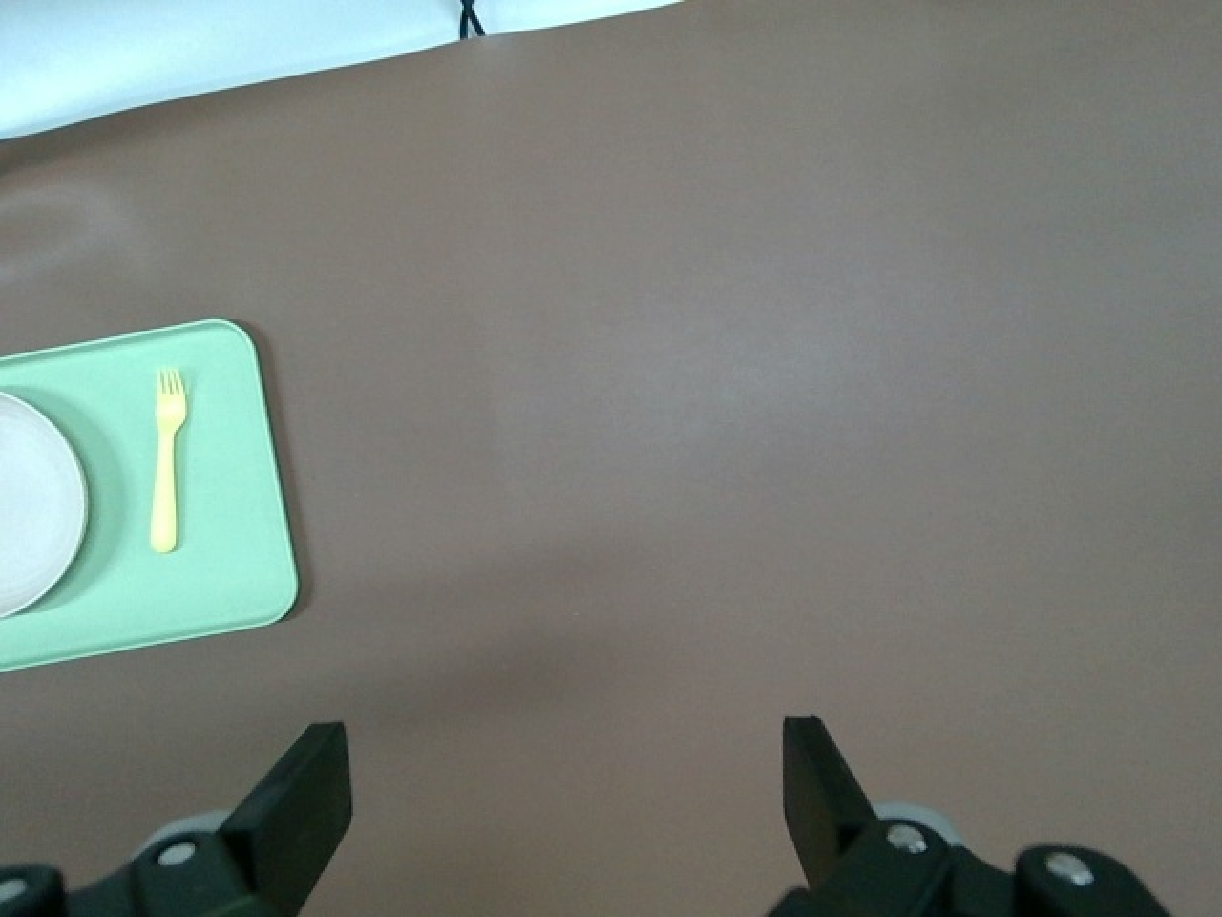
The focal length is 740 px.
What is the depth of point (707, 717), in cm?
63.3
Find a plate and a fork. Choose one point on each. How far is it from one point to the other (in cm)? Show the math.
Plate: pixel (44, 507), depth ~ 63.1 cm
Fork: pixel (172, 396), depth ~ 63.2 cm
Offset in the image plane ~ 14.6 cm
Depth offset = 63.2 - 63.1 = 0.1 cm
Total distance = sqrt(offset in the image plane**2 + depth offset**2) = sqrt(14.6**2 + 0.1**2) = 14.6 cm
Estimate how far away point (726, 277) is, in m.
0.627
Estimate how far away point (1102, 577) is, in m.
0.625
